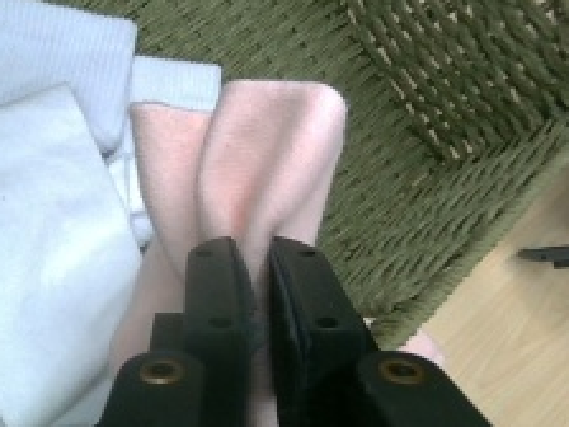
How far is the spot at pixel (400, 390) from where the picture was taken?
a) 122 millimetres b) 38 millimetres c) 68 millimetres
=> c
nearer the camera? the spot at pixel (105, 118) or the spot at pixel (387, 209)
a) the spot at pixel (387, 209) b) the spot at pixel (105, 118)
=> b
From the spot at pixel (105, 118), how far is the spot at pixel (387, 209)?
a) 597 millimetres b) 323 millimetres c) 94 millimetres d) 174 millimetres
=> d
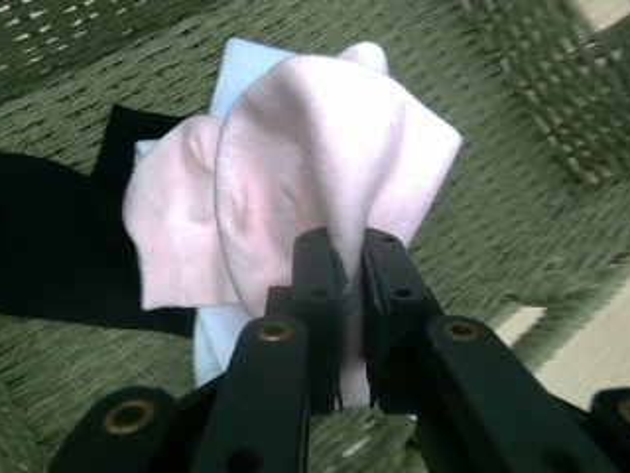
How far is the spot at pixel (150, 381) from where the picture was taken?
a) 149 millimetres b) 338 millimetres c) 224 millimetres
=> c
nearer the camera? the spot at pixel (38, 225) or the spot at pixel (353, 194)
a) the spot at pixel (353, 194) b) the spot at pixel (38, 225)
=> a
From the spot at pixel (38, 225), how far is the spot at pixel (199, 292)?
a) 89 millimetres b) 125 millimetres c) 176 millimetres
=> a
